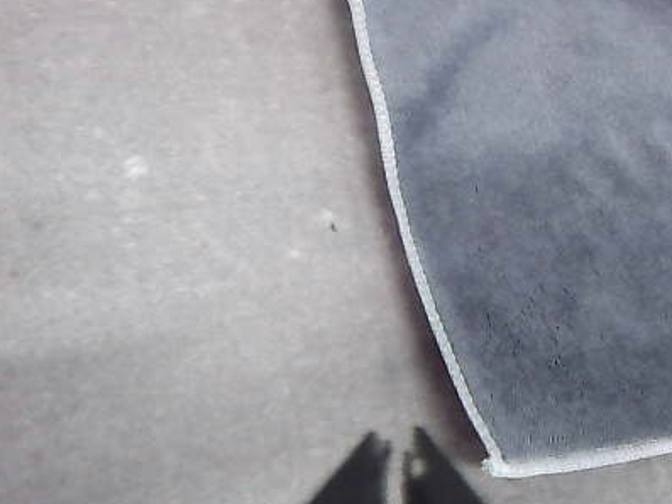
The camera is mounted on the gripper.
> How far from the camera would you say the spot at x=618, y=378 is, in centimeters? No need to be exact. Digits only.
31
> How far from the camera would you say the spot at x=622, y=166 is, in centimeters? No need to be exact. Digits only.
37
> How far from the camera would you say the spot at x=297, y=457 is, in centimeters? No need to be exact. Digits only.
28
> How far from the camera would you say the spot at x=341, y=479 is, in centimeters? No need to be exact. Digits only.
10
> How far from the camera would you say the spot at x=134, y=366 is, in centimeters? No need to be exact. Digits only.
28
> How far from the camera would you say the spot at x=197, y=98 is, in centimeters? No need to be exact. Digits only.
33
